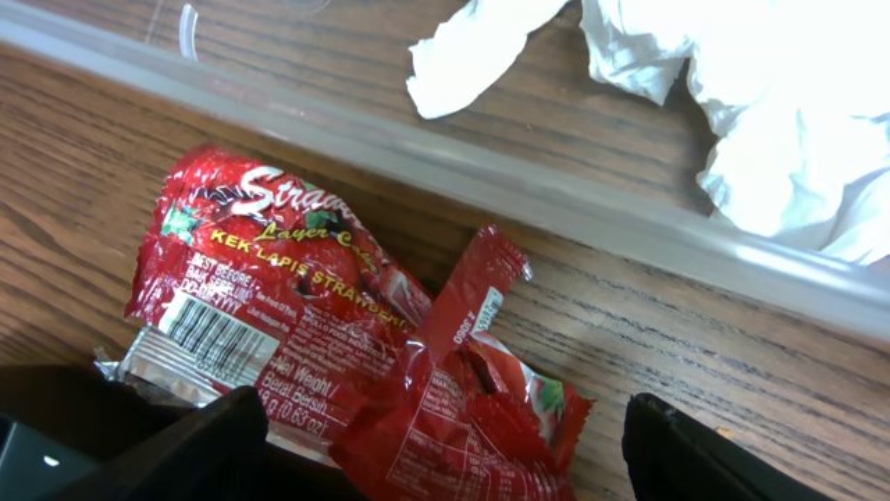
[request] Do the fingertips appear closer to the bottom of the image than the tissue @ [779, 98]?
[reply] yes
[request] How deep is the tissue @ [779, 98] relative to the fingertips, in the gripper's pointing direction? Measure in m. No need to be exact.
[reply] 0.04 m
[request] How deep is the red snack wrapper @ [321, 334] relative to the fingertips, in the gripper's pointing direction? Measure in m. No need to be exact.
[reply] 0.03 m
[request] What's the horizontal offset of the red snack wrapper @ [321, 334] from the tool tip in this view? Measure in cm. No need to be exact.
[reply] left by 3 cm
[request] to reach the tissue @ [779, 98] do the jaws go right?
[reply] yes
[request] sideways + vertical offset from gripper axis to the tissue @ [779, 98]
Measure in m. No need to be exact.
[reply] right by 0.08 m, up by 0.06 m
